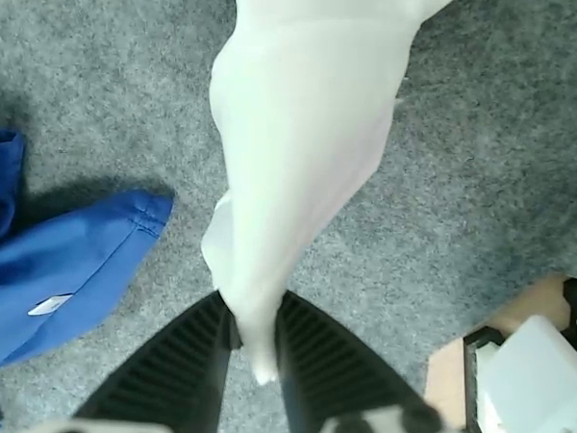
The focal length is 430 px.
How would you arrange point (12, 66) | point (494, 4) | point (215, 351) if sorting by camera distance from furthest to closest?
point (12, 66)
point (494, 4)
point (215, 351)

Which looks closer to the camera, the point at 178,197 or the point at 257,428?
the point at 178,197

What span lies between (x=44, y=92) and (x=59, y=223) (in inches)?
2.44

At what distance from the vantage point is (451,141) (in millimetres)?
194

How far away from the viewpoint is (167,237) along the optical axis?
22.1 cm

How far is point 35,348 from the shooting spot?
22.3 centimetres

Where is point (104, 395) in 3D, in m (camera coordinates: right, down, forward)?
(-0.036, 0.035, 0.084)

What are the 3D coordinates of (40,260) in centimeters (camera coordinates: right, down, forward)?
(-11.1, 2.0, 19.4)

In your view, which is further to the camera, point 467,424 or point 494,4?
point 467,424

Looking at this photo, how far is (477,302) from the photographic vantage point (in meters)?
0.214

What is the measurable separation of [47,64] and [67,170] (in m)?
0.049

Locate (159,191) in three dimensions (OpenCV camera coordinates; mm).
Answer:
(-64, -12, 213)

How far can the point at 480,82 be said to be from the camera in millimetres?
185

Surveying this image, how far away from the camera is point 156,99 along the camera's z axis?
0.199 metres

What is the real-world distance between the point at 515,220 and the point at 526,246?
0.55 inches

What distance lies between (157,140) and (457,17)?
0.141m

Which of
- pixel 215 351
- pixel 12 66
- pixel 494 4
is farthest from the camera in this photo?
pixel 12 66

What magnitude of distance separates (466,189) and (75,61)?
7.35 inches

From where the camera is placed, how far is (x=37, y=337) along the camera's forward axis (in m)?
0.219

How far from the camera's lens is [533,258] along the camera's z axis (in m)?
0.206

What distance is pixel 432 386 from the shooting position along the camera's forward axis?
23.7cm

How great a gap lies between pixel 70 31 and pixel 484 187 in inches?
7.78
